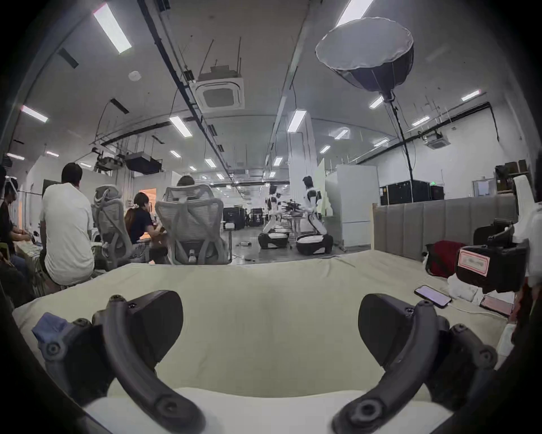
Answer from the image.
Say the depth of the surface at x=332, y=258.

about 102.2 cm

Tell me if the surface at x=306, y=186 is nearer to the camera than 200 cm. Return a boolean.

false

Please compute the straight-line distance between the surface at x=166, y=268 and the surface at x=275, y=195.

about 332.2 cm

